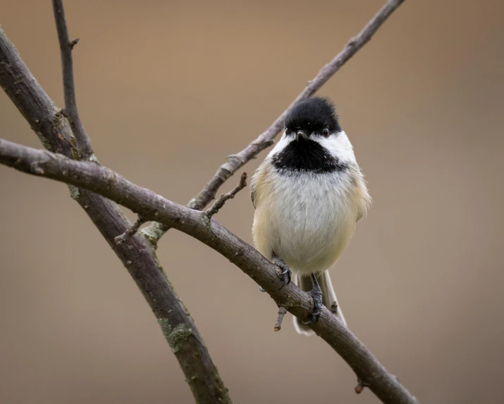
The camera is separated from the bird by 40.5 centimetres.
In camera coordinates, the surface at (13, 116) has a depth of 57.8 centimetres.
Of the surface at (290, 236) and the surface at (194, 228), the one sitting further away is the surface at (290, 236).
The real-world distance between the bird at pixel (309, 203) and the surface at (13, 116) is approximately 27.1 centimetres.
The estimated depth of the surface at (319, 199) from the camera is 40.6 centimetres.
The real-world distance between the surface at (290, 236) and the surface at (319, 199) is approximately 2.5 centimetres.
